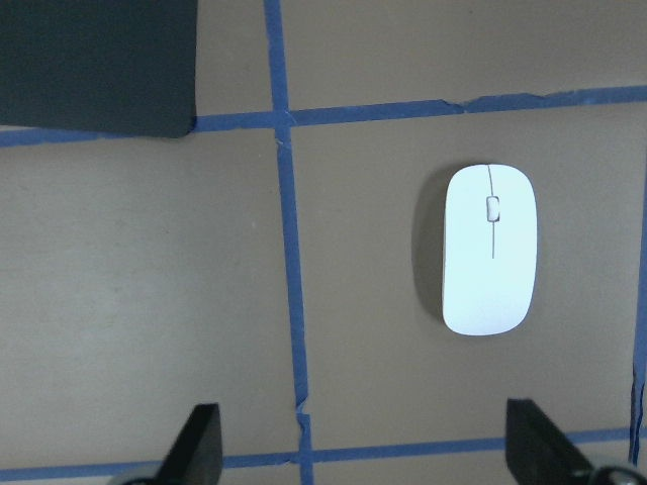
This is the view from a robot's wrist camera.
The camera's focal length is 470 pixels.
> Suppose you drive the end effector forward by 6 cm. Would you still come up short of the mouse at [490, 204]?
Yep
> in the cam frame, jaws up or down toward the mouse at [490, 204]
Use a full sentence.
In the camera picture, the jaws need to travel toward the mouse at [490, 204] by going up.
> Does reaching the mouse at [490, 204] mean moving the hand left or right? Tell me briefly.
The mouse at [490, 204] is positioned to the gripper's right.
